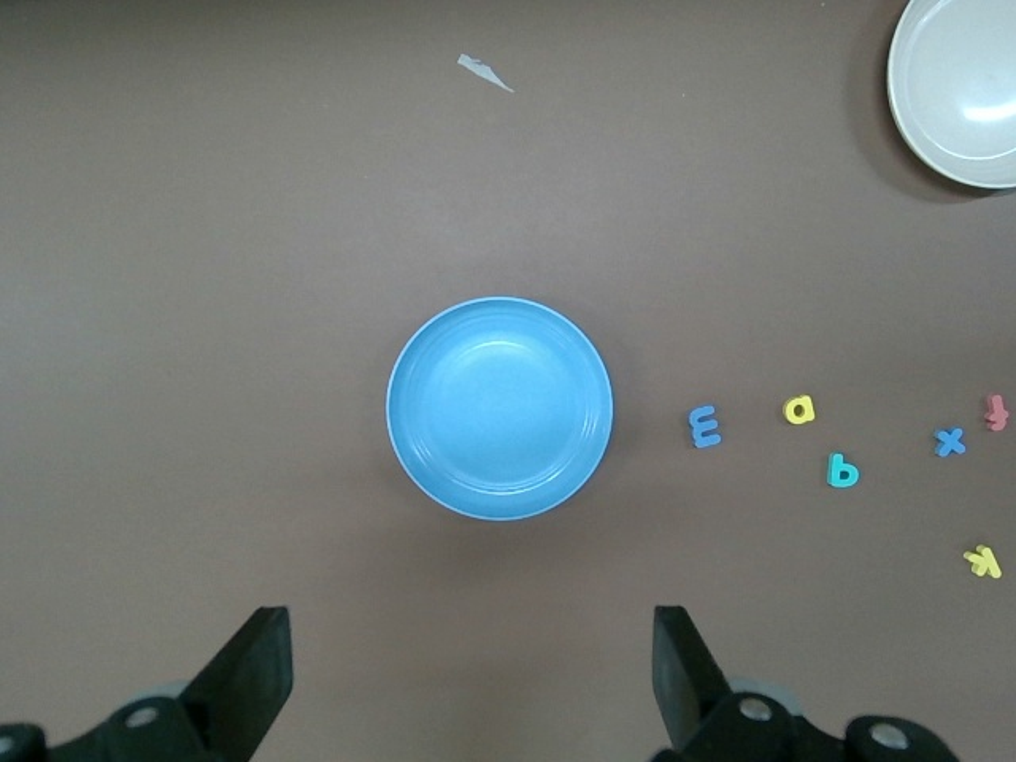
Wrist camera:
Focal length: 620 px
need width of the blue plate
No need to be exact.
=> About 8 in.
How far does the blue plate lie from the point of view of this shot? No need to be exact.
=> About 22 in.
